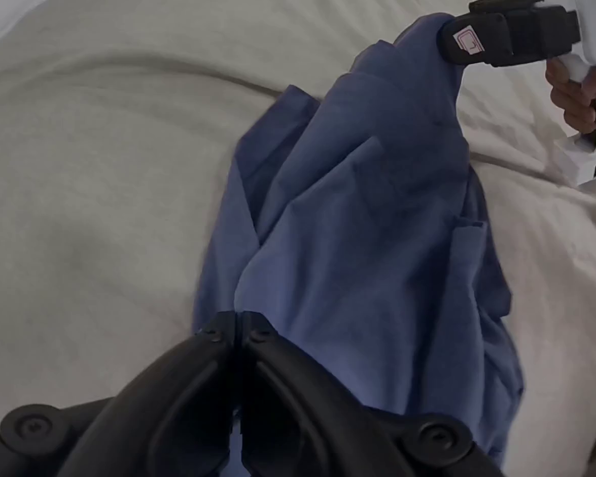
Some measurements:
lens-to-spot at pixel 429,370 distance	6 inches.
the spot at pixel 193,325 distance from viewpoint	6 inches.
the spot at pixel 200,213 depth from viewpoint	7 inches.
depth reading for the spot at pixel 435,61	7 inches.
